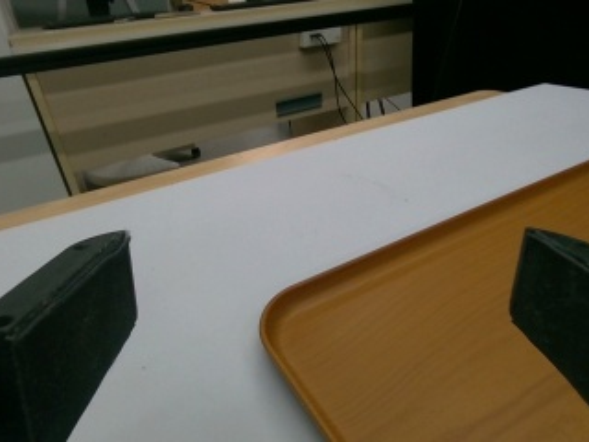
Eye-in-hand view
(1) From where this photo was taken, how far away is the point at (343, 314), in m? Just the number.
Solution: 0.224
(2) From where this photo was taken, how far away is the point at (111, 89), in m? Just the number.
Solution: 1.221
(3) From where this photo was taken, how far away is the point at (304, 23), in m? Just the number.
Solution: 1.140
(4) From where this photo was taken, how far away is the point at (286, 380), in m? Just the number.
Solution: 0.179
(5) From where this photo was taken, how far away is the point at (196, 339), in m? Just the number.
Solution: 0.217
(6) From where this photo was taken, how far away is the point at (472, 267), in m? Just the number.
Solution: 0.251
